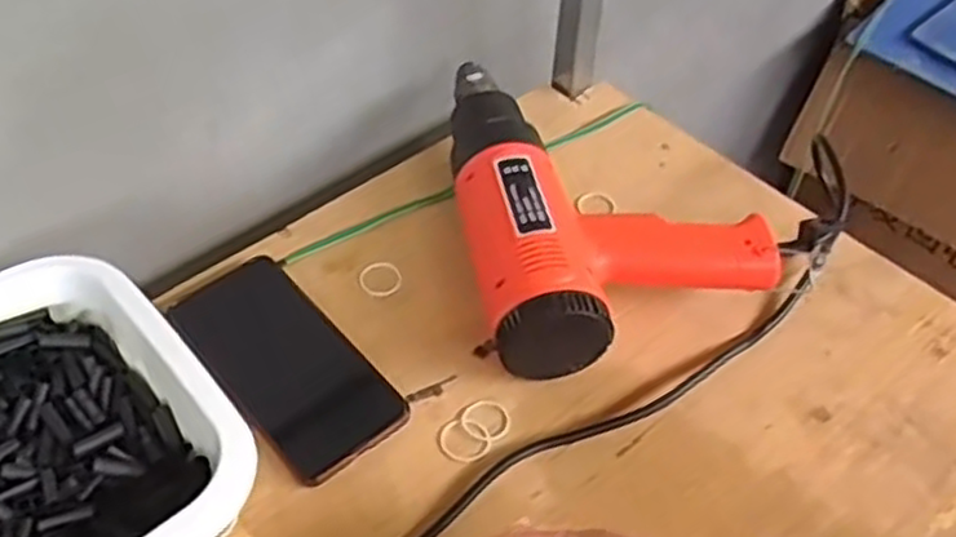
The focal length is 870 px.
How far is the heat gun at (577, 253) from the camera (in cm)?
61.4
